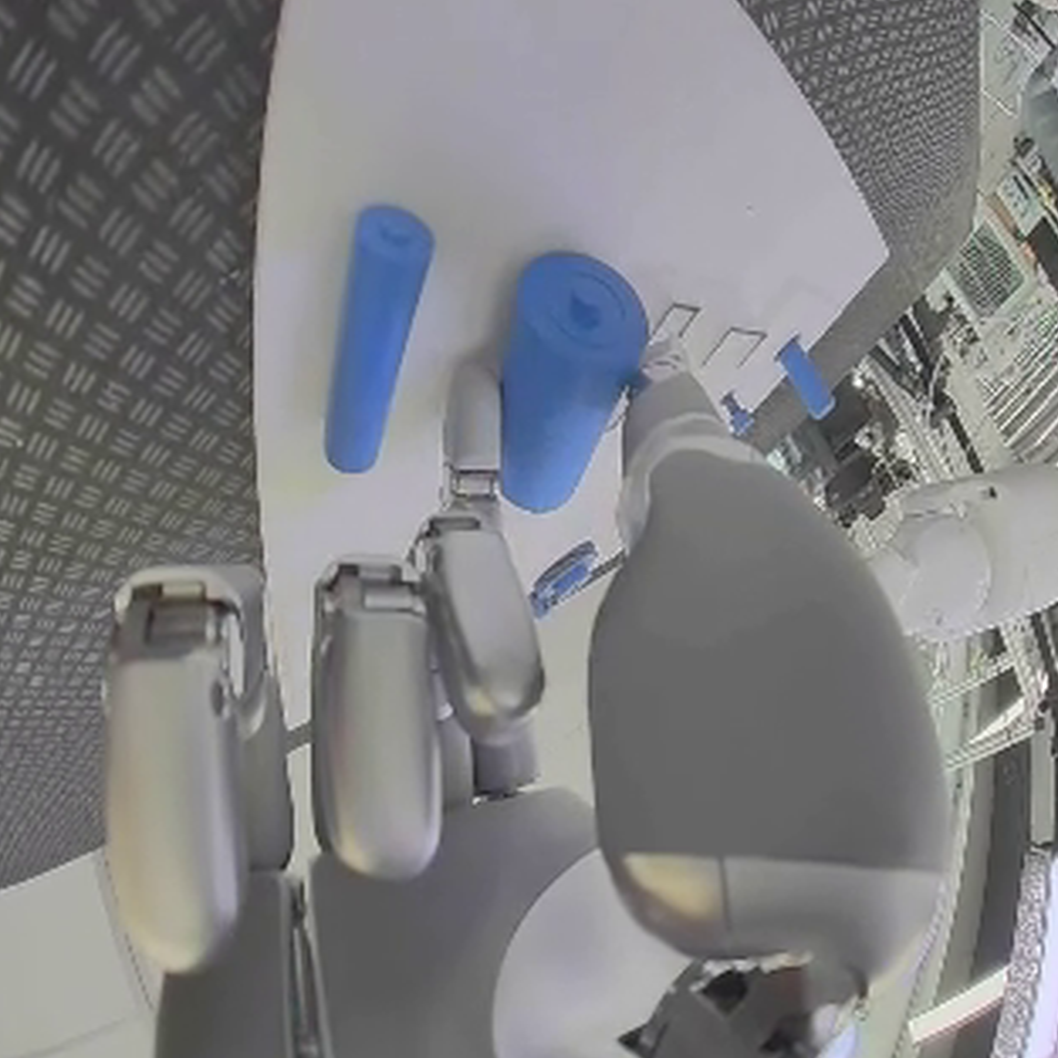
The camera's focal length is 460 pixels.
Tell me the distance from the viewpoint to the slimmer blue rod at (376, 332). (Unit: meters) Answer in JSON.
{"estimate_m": 0.078}
